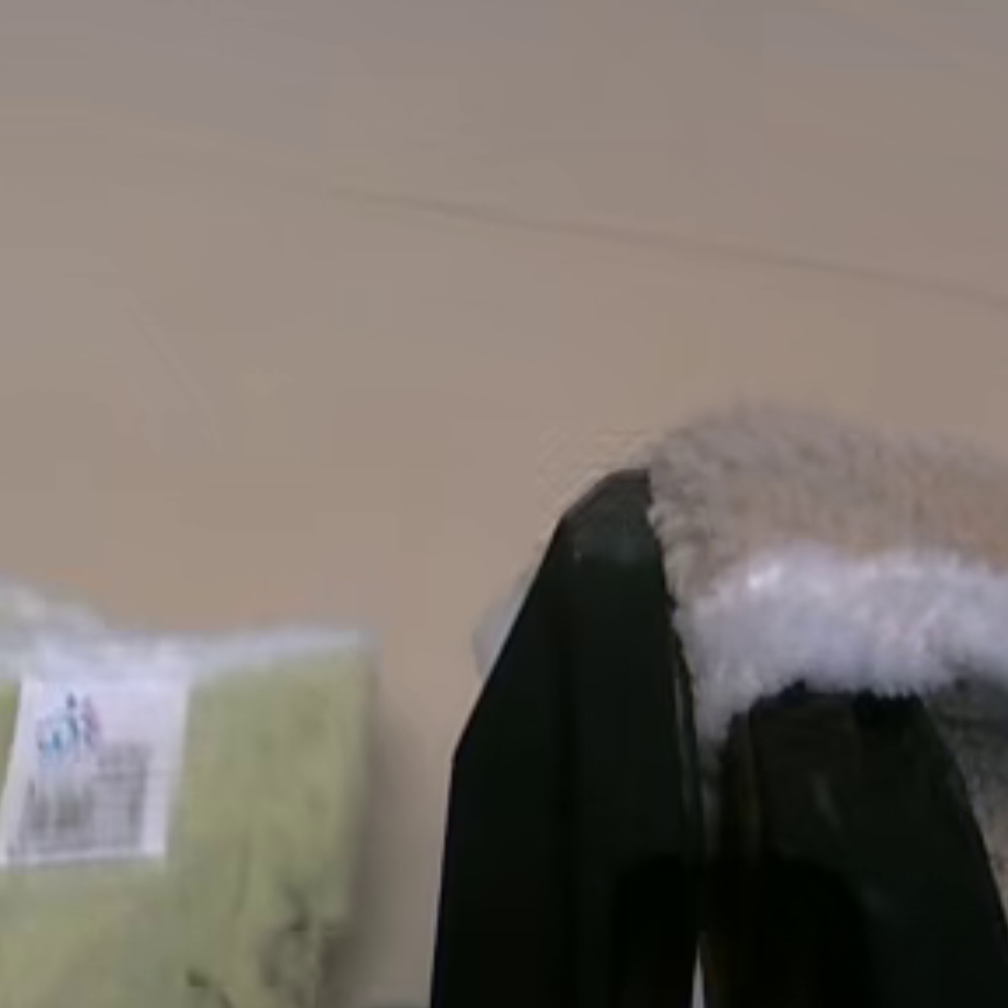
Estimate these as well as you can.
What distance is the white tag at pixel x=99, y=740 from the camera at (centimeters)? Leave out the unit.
19.4
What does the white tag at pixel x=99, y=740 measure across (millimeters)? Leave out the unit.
23
